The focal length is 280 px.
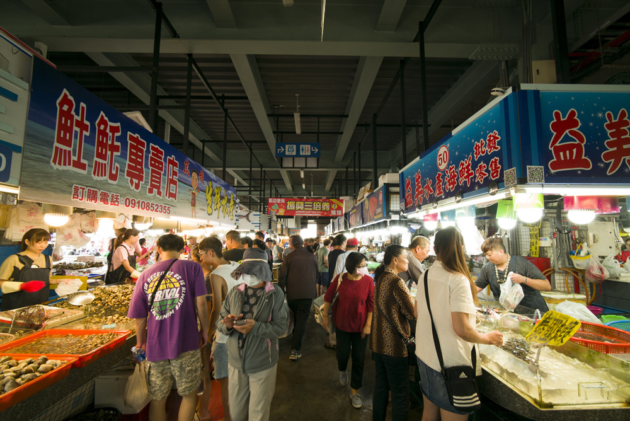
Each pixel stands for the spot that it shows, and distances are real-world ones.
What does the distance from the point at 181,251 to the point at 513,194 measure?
3.13 metres

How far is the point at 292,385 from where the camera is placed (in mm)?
3895

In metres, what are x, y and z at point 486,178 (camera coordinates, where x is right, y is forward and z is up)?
(1.59, 2.55, 0.30)

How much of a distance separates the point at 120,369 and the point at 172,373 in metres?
0.97

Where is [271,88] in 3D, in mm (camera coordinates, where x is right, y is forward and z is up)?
(-1046, 6672, 2955)

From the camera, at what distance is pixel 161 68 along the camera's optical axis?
19.5 ft

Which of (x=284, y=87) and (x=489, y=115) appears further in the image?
(x=284, y=87)

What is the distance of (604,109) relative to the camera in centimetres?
217

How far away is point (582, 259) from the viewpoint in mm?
6094

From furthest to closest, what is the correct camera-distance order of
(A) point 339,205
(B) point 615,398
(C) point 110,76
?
(A) point 339,205 > (C) point 110,76 > (B) point 615,398

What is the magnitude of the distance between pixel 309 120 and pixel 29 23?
19.6 ft

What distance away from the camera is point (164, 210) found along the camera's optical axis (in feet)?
12.7

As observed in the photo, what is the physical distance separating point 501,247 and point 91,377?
4.64 metres

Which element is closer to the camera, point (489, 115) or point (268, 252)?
point (489, 115)

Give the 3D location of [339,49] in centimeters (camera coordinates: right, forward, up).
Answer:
(40, 443, 259)

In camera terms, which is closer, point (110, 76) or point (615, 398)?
point (615, 398)

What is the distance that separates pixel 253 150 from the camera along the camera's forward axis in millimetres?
11445

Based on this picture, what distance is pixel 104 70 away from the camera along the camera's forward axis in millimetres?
4051

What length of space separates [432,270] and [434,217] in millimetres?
2958

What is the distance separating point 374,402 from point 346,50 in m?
4.84

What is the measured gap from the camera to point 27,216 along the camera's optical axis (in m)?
4.61

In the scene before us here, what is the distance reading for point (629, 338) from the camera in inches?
88.1

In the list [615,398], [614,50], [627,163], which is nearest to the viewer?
[615,398]
